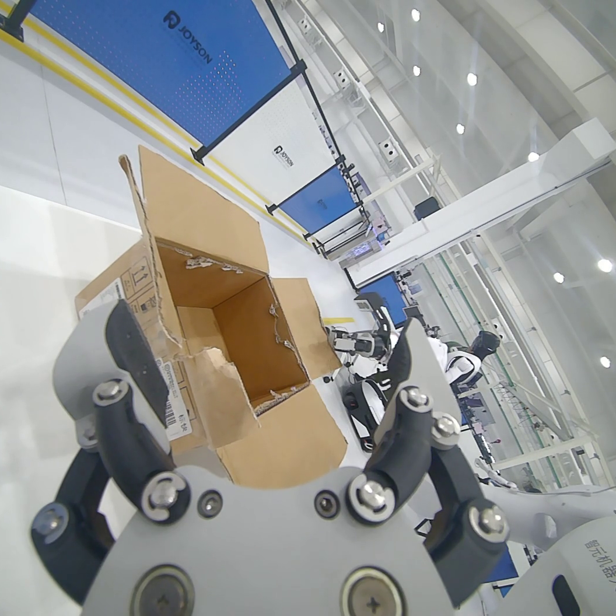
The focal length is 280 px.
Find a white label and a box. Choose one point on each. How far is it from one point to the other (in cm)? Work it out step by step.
White label: at (178, 422), depth ≈ 27.4 cm
Box: at (238, 340), depth ≈ 59.8 cm
Offset across the image ≈ 5.1 cm
Depth offset = 59.8 - 27.4 = 32.4 cm
Total distance = √(offset across the image² + depth offset²) = √(5.1² + 32.4²) = 32.8 cm
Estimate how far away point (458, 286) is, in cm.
713.2
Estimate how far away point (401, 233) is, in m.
6.299
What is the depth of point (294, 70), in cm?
207.4
